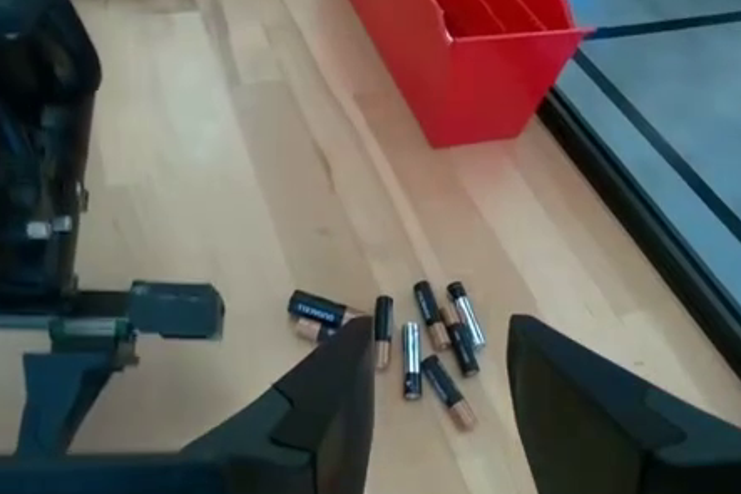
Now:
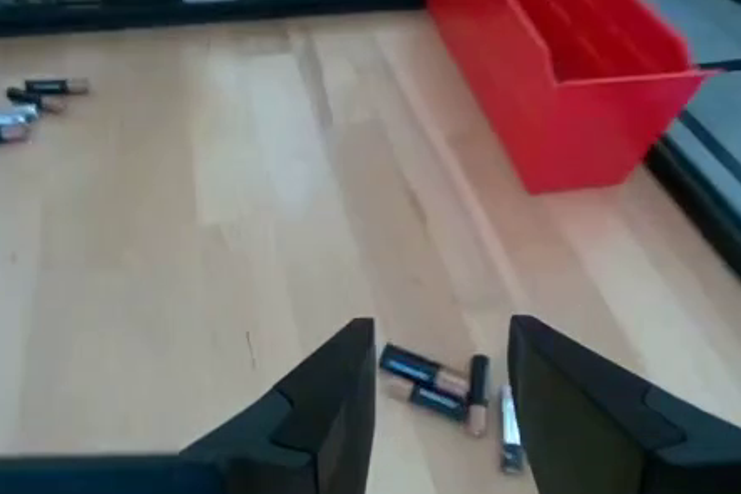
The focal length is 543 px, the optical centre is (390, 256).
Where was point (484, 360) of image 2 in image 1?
[388, 301]
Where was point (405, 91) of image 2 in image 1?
[312, 49]
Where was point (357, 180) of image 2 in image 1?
[265, 137]
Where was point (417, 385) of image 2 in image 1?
[324, 326]
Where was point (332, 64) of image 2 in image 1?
[238, 22]
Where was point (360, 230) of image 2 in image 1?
[269, 186]
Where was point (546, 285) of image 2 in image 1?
[447, 232]
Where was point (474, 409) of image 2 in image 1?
[378, 344]
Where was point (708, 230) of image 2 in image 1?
[594, 177]
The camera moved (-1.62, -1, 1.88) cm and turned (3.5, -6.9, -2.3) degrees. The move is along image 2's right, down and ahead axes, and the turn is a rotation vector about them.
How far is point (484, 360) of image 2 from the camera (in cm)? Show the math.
Match in image 1: (388, 301)
Lens distortion: small
Without the rotation = (388, 301) rotated by (-3.5, 6.9, 2.3) degrees = (451, 336)
Parallax in x = 451 − 484 = -33 px
Pixels from centre = 451 − 390 = 61 px
Depth = (focal length × move right − pixels from centre × move ahead) ÷ parallax = (543 × (-1.62) − 61 × 1.88) ÷ (-33) = (-879.66 − 114.68) ÷ (-33) = -994.34 ÷ (-33) = 30.1 cm
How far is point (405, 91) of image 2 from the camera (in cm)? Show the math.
Match in image 1: (312, 49)
Lens distortion: small
Without the rotation = (312, 49) rotated by (-3.5, 6.9, 2.3) degrees = (386, 86)
Parallax in x = 386 − 405 = -19 px
Pixels from centre = 386 − 390 = -4 px
Depth = (focal length × move right − pixels from centre × move ahead) ÷ parallax = (543 × (-1.62) − (-4) × 1.88) ÷ (-19) = (-879.66 − (-7.52)) ÷ (-19) = -872.14 ÷ (-19) = 45.9 cm
